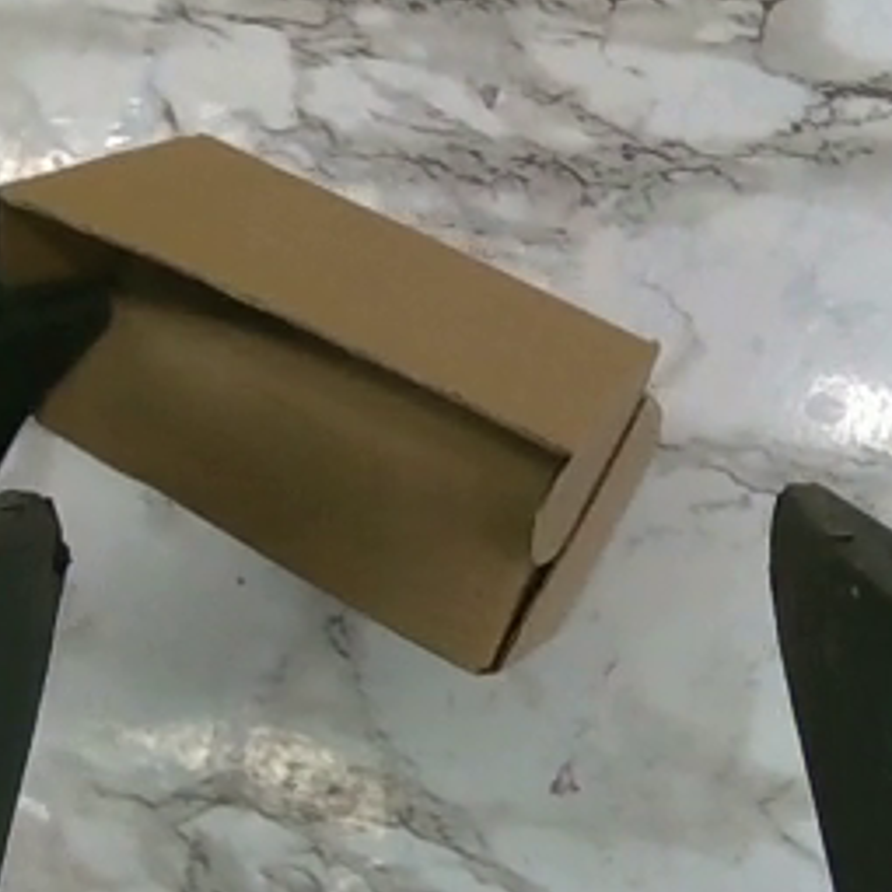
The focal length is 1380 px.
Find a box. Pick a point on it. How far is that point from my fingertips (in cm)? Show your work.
Where the fingertips would meet: at (407, 521), depth ≈ 14.9 cm
Box: at (428, 435), depth ≈ 26.6 cm
Ahead = object depth - fingertip depth = 26.6 - 14.9 = 11.7 cm
Right of the fingertips ≈ -0.1 cm
Down from the fingertips ≈ -0.1 cm
Total distance = √(ahead² + right² + down²) = √(11.7² + (-0.1)² + (-0.1)²) = 11.7 cm
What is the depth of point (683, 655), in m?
0.35
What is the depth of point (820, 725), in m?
0.13
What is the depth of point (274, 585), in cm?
37.1
